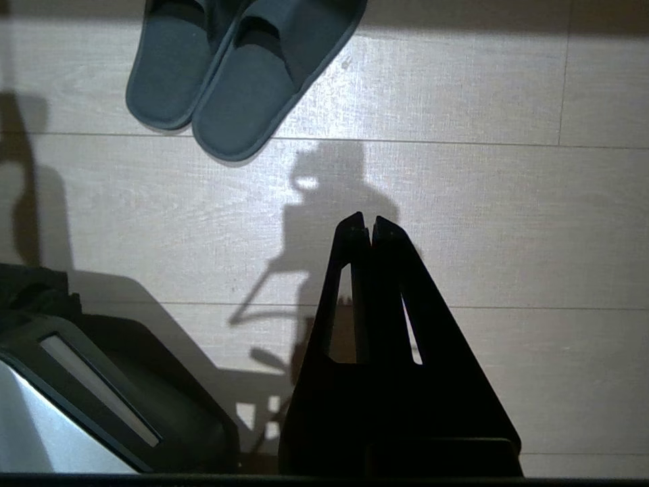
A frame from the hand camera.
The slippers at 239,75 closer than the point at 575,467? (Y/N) Y
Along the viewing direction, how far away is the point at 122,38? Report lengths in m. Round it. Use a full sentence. The distance from the camera to the point at 122,38 is 0.49 m.
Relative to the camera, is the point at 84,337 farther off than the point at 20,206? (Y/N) N
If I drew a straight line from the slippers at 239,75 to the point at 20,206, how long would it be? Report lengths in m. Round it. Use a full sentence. The estimated distance from the point at 20,206 to the slippers at 239,75 is 0.30 m.
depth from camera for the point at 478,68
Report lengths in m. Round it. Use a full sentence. Along the camera's viewing axis, the point at 478,68 is 0.49 m out.
